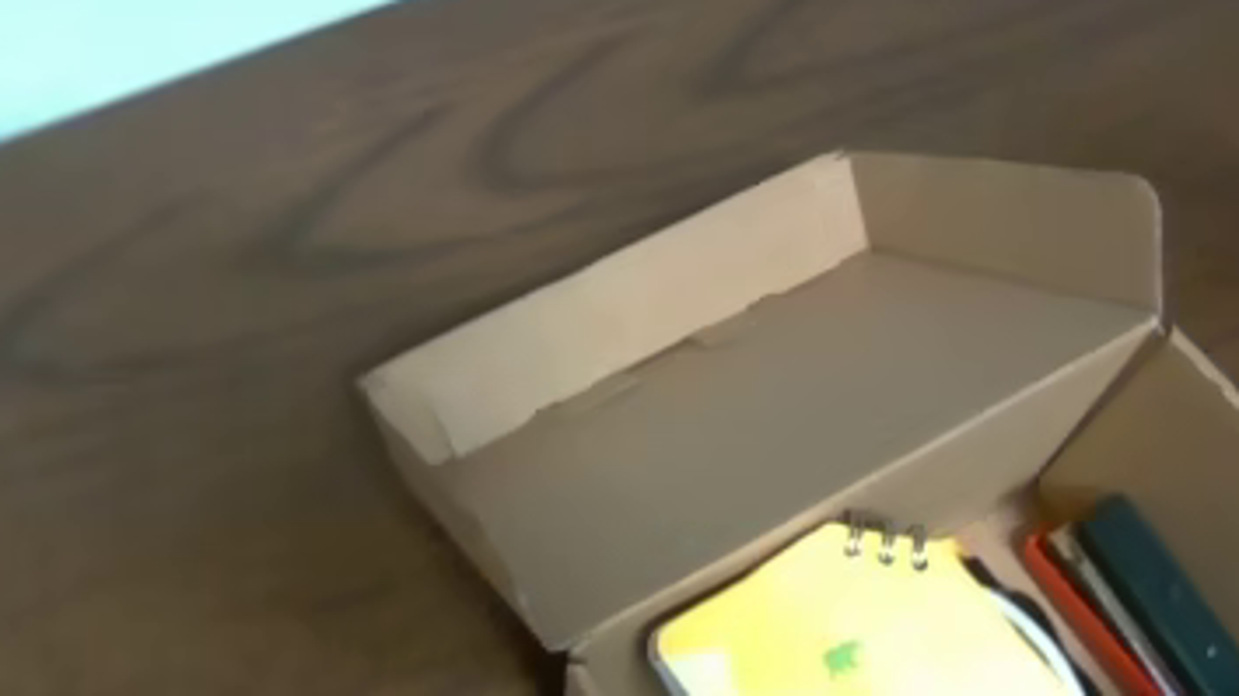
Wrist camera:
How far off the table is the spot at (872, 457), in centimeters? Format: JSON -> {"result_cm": 9.2}
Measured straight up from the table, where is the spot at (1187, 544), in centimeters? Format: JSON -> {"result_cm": 5.1}
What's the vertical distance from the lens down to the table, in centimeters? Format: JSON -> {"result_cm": 35.7}
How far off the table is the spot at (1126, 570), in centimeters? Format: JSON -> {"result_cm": 4.3}
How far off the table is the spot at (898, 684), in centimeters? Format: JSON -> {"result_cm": 9.2}
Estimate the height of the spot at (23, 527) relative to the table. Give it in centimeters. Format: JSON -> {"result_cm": 0.0}
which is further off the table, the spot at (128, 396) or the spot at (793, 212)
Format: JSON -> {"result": "spot at (793, 212)"}
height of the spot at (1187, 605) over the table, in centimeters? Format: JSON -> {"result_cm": 4.2}
